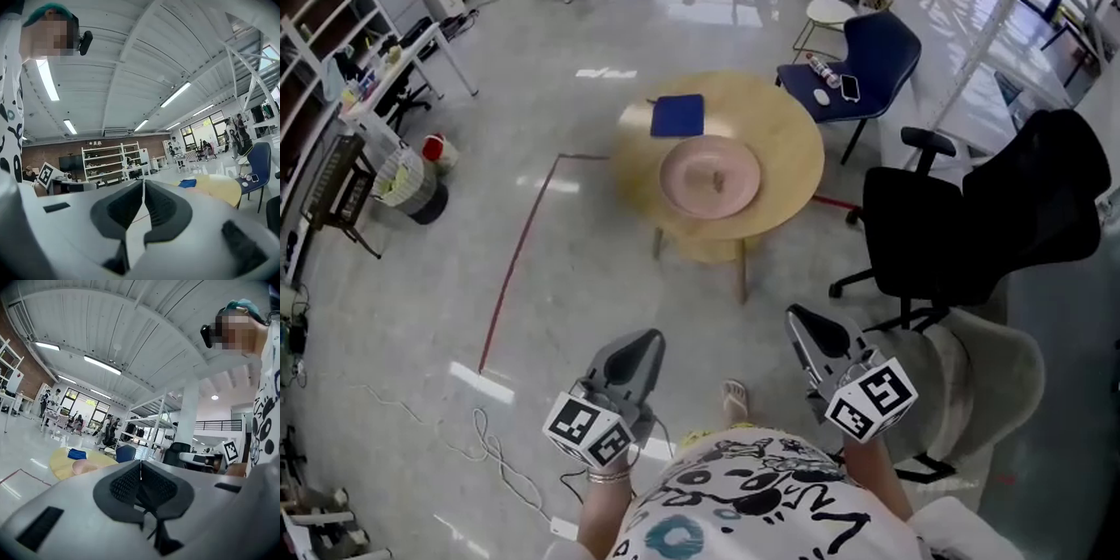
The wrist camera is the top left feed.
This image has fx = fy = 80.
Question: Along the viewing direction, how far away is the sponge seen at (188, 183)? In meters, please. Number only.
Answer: 0.597

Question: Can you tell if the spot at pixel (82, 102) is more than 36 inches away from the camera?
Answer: Yep.

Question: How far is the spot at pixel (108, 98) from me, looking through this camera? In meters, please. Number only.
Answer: 2.206

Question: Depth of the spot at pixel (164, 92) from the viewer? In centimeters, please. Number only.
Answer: 263.4

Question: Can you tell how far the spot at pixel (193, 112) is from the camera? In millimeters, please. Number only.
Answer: 4117

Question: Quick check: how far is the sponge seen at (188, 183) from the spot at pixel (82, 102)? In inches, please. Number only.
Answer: 127.0

